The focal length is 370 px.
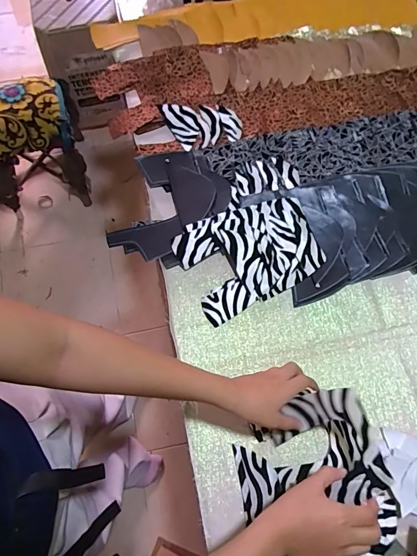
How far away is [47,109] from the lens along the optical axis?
1221 millimetres

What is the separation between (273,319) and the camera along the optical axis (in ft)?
1.888

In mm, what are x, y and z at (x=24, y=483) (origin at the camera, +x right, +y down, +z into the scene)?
(-198, 222, 379)

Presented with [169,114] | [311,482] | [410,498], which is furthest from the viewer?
[169,114]

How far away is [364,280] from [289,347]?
16.6 centimetres

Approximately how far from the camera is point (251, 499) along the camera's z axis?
472 millimetres

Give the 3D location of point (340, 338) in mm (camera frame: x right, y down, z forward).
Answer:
(203, 96, 567)

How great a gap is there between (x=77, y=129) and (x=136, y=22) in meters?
0.888

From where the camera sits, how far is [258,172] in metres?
0.661

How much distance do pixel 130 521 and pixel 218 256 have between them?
0.980 m

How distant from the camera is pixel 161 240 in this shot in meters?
0.608

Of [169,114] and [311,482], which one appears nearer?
[311,482]

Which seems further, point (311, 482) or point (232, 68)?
point (232, 68)

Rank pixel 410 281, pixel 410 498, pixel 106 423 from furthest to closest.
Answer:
1. pixel 106 423
2. pixel 410 281
3. pixel 410 498

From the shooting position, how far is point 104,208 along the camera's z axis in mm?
1545

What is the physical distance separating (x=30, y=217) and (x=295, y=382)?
1351mm

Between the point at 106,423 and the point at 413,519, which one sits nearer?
the point at 413,519

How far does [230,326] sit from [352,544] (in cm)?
31.0

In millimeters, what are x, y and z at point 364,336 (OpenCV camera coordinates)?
(240, 93, 570)

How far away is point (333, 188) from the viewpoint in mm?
627

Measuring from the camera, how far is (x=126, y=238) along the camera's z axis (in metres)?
0.616

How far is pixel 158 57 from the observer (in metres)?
0.742

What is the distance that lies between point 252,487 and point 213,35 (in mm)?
800
